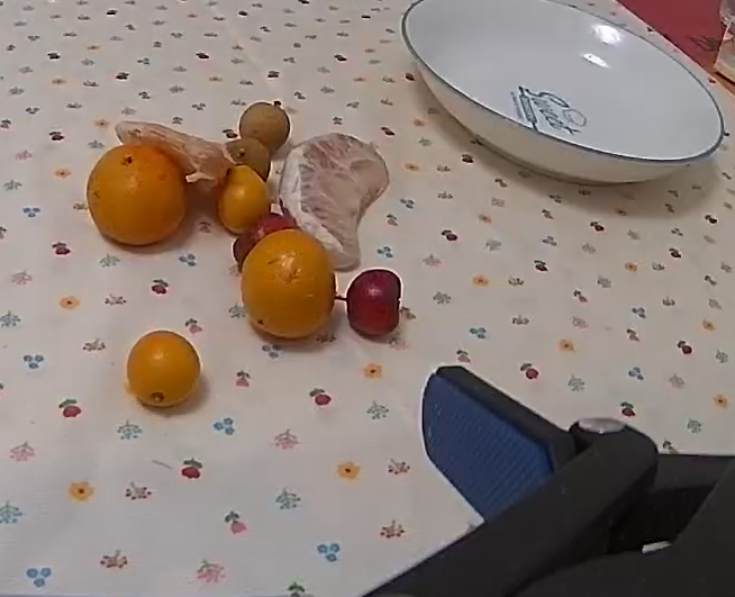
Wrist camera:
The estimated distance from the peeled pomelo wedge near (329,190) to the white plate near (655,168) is 6.9 in.
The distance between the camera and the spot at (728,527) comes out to 3.1 in.
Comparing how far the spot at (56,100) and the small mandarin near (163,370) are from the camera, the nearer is the small mandarin near (163,370).
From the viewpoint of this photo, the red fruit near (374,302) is 12.6 in away.
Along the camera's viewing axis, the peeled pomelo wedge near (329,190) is 14.6 in out.
